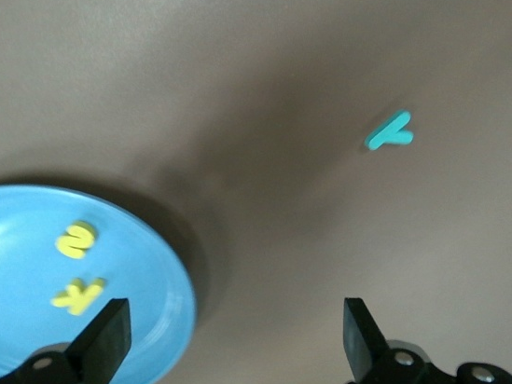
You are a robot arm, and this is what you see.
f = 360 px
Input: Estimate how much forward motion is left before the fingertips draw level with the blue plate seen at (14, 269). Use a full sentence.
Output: The along-axis distance from the fingertips to the blue plate seen at (14, 269) works out to 8.5 centimetres.
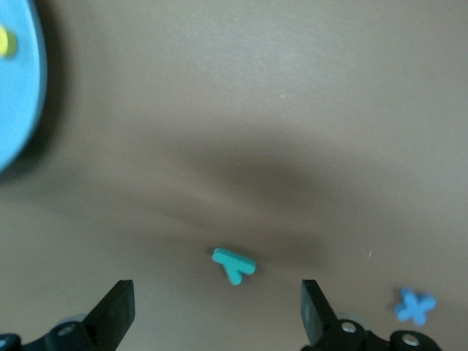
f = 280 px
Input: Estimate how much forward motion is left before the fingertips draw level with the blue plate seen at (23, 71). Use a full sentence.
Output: The along-axis distance from the fingertips to the blue plate seen at (23, 71) works out to 4.1 centimetres.
